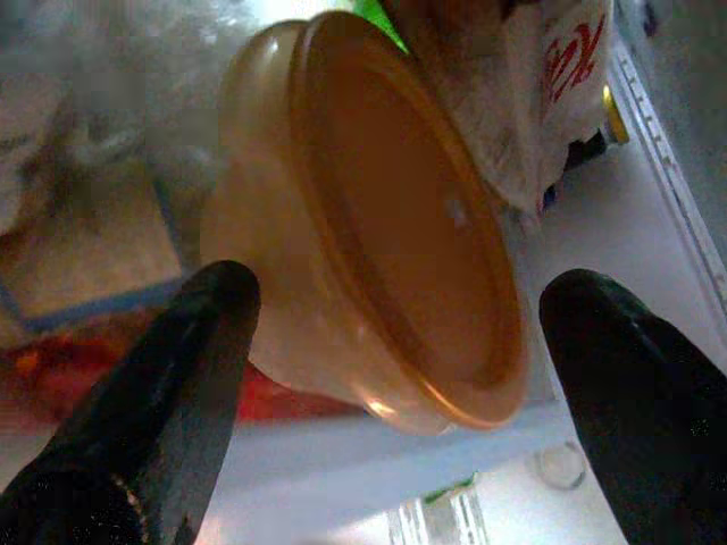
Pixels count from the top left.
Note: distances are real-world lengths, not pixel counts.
The Euclidean distance from the spot at pixel (248, 326) to the spot at pixel (242, 301) measures 0.6 centimeters.
Measured in 3D, the distance from the spot at pixel (234, 317) to the spot at pixel (239, 291) is 0.5 centimeters.
The spot at pixel (339, 335) lies at a distance from the spot at pixel (331, 301) of about 0.9 centimeters.
In camera coordinates, the spot at pixel (248, 326) has a depth of 9.0 centimeters.
The spot at pixel (239, 291) lies at roughly 8.6 centimeters from the camera.
The z-distance from the camera to the spot at pixel (339, 335) is 9.9 centimeters.
From the viewpoint of this photo, the spot at pixel (616, 506) is 7.6 centimeters away.
